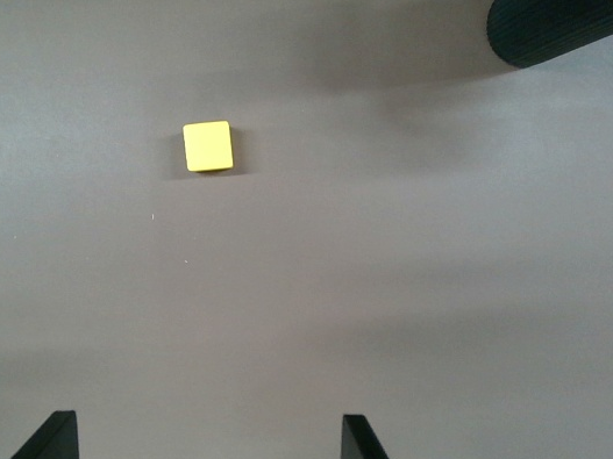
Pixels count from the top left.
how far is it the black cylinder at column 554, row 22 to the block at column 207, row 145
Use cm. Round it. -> 34 centimeters
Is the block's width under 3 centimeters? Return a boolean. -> false
